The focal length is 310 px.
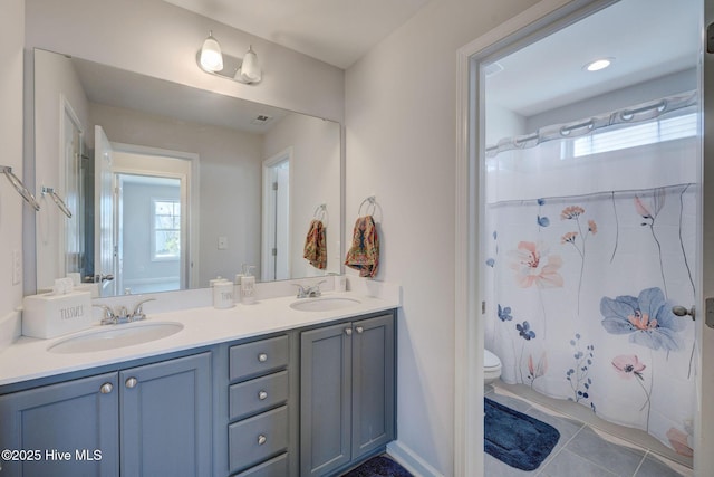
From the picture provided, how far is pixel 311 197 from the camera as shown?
6.92ft

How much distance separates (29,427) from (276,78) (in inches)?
74.0

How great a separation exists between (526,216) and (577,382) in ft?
3.85

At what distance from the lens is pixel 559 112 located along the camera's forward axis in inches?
108

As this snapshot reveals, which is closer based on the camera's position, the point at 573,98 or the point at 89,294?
the point at 89,294

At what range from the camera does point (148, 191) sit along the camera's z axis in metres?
1.58

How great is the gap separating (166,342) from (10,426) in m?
0.41

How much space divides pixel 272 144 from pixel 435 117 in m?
1.01

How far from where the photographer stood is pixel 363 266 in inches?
75.4

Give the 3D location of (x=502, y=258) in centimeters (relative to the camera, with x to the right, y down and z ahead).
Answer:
(116, 16, 246)

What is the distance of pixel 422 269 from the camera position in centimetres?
163

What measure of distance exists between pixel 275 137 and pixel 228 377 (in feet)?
4.54

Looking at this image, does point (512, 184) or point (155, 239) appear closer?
point (155, 239)

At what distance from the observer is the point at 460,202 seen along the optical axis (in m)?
1.42

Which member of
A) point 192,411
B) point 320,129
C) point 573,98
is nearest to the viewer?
point 192,411

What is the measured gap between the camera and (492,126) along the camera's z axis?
2703mm

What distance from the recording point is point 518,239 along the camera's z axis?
2352mm

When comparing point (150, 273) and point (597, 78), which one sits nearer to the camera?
point (150, 273)

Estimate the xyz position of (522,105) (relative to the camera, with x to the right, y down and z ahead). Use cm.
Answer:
(146, -117, 273)

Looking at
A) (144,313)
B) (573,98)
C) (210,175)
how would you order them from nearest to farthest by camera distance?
(144,313) < (210,175) < (573,98)

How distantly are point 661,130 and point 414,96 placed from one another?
1.42 meters

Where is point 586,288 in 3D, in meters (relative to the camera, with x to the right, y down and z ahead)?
(1.49, 0.33, 2.01)

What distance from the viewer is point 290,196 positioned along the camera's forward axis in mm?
2037
